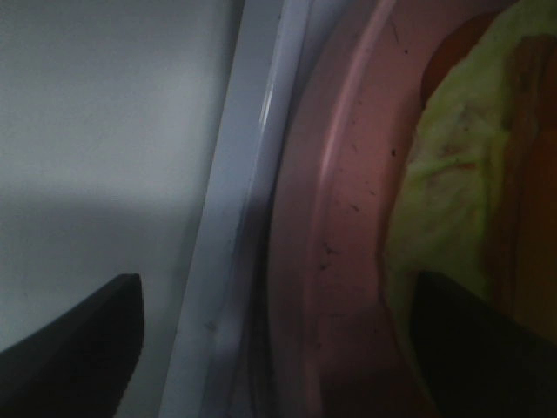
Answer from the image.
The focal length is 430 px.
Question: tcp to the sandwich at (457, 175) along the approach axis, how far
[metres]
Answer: 0.008

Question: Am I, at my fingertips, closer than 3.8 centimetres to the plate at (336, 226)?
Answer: yes

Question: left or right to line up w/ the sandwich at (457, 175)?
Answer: right

